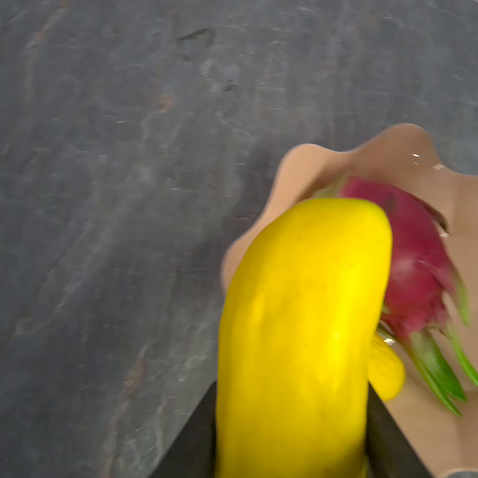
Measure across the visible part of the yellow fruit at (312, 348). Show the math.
True span ≈ 3.8 cm
Opposite edges: (219, 338), (369, 355)
Span in the image = sqrt((369 - 219)^2 + (355 - 338)^2) = 151 px
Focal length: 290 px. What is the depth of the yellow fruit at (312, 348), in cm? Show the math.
Distance from the camera = focal length * true span / span in the image = 290 * 3.8 / 151 = 7.3 cm
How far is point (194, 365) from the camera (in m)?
0.243
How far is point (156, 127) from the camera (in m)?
0.286
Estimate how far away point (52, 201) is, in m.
0.262
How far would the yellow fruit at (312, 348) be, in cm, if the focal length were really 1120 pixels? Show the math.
Distance from the camera = focal length * true span / span in the image = 1120 * 3.8 / 151 = 28.2 cm
